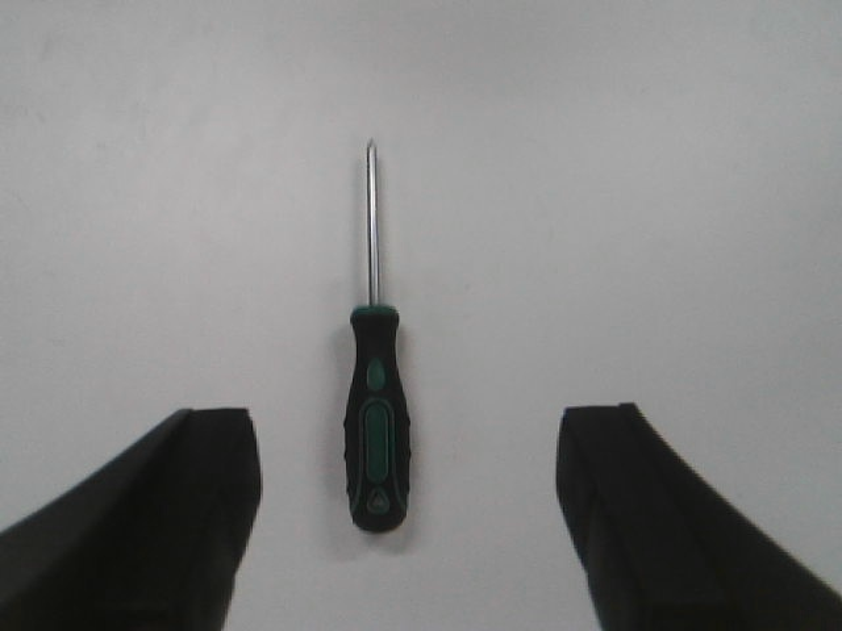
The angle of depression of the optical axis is 76 deg.
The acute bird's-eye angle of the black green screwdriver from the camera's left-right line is 88 deg.
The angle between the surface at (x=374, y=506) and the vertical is 74 deg.
